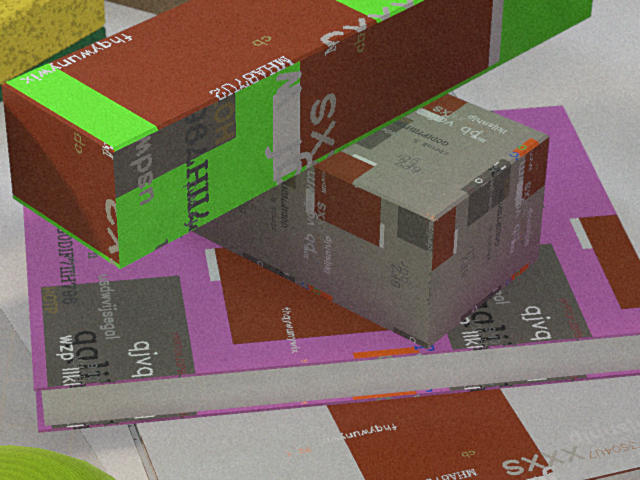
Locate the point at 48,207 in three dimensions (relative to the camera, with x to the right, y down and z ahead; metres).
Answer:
(-0.071, -0.009, 0.506)

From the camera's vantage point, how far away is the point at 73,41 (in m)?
0.717

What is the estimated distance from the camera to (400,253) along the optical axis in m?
0.528

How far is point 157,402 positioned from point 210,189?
0.069 m

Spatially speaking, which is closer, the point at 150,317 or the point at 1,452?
the point at 1,452

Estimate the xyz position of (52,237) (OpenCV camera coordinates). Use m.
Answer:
(-0.081, -0.001, 0.583)

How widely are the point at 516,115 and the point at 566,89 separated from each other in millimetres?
72

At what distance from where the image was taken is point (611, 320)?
552 mm

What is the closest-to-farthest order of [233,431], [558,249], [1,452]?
[1,452], [233,431], [558,249]

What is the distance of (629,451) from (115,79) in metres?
0.173

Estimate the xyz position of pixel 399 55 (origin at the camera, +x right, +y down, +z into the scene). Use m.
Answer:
(0.022, -0.052, 0.540)

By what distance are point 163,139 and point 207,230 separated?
0.099 m

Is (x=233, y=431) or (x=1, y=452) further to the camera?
(x=233, y=431)

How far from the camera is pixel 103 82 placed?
1.632 feet

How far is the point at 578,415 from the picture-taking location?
54.3 centimetres

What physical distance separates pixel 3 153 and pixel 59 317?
135 millimetres

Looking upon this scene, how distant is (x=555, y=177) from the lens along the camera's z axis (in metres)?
0.612

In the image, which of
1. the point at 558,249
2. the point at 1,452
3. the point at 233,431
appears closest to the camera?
the point at 1,452

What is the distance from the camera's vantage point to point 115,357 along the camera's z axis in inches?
21.11

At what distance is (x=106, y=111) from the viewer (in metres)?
0.486

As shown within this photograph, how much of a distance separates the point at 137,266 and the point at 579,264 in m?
0.131

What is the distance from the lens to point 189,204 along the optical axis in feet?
1.645
